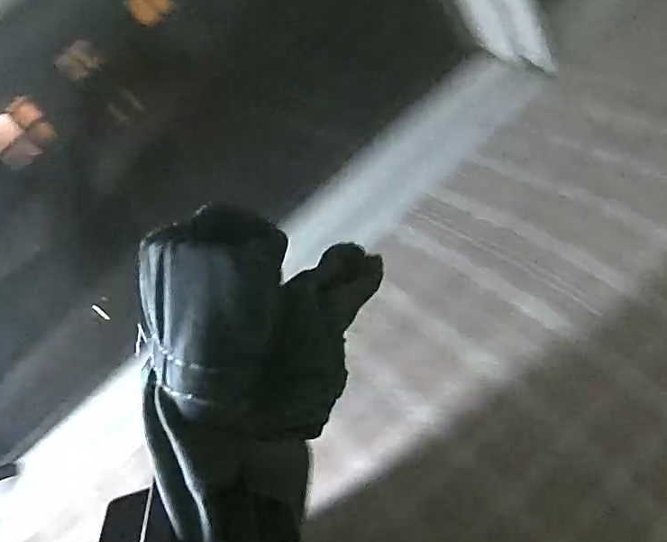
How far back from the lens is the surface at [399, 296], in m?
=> The depth is 0.385 m.
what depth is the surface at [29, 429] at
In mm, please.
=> Roughly 434 mm from the viewpoint.
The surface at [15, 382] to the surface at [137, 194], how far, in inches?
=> Close to 7.8 in.
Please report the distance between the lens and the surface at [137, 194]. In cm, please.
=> Its depth is about 41.9 cm.
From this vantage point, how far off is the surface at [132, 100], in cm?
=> I'd say 38.9 cm.
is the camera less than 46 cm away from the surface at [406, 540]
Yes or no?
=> Yes
